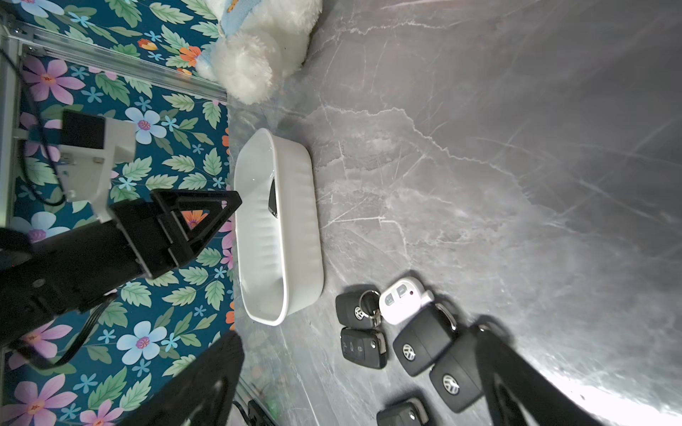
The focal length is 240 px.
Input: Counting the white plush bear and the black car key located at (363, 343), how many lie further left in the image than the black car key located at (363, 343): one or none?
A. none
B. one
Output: B.
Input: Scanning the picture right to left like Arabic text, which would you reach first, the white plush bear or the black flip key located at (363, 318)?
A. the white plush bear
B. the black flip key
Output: B.
